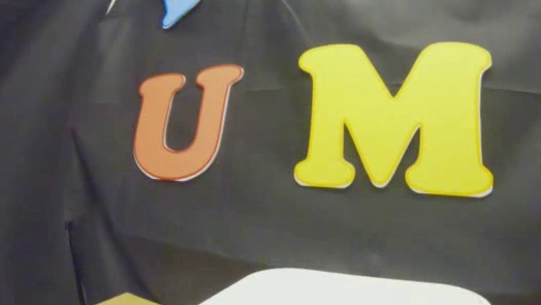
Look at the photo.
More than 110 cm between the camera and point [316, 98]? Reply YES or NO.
NO.
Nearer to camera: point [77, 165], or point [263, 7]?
Point [263, 7].
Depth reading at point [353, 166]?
Roughly 56.1 cm.
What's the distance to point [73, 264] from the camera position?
Roughly 86.7 cm.
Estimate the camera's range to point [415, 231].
Roughly 48.8 cm.
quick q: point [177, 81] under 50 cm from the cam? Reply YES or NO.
NO.
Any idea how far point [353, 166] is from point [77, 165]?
Roughly 83.7 cm.
